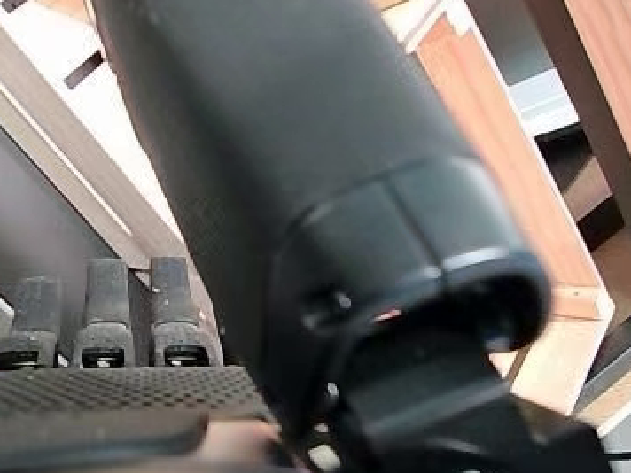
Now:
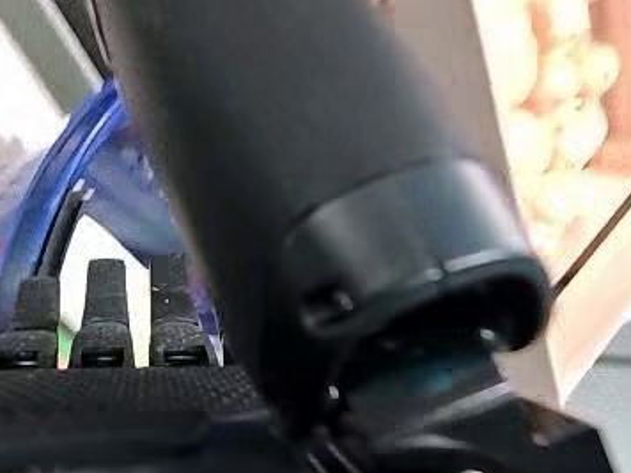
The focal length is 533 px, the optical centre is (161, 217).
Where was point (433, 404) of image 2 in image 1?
on the gripper
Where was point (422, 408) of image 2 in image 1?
on the gripper
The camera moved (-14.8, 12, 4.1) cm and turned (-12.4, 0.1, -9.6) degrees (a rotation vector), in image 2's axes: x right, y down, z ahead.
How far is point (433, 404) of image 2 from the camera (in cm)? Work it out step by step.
Same point in image 1: it moves with the camera, so can't triangulate
Depth by eye ≈ 5.5 cm
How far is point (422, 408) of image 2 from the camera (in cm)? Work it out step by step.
Same point in image 1: it moves with the camera, so can't triangulate
Depth by eye ≈ 5.5 cm
